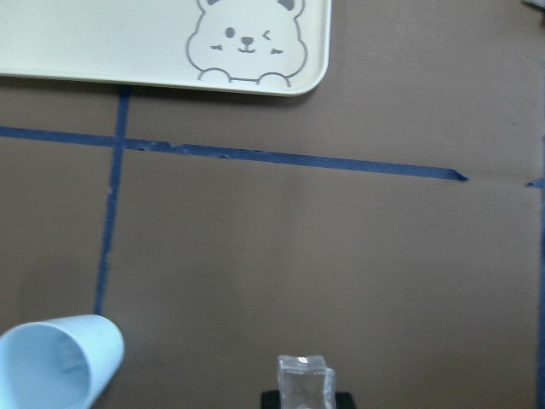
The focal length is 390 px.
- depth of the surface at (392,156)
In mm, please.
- approx. 361 mm
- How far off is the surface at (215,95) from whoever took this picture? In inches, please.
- approx. 14.5 in
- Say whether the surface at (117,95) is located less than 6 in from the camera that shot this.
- no
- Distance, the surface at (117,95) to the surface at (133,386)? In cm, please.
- approx. 26.4 cm
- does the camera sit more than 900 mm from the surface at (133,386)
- no
